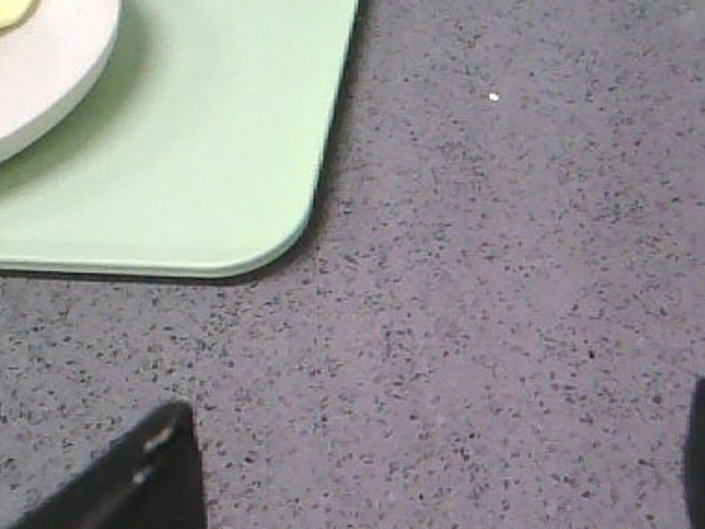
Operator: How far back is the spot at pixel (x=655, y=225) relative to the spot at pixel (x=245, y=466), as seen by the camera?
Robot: 1.9 inches
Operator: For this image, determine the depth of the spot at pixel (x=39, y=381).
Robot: 13.2 inches
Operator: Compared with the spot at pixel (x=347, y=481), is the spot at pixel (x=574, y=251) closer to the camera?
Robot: no
